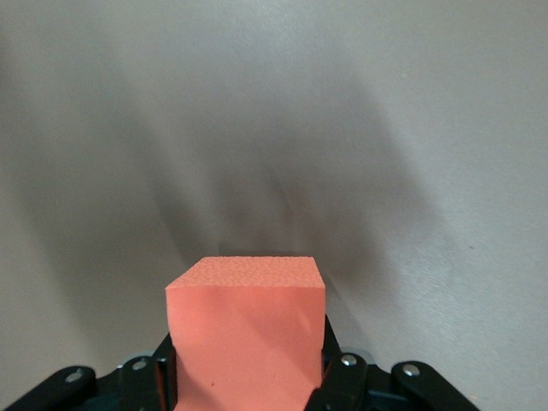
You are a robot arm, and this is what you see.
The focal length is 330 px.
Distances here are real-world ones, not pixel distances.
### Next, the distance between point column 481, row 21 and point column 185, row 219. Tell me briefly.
Around 20.2 cm.

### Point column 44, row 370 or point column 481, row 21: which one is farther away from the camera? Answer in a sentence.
Point column 44, row 370 lies farther out.

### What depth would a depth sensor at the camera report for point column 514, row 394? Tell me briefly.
17.2 cm.

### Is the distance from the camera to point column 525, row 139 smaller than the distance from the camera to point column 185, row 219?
Yes

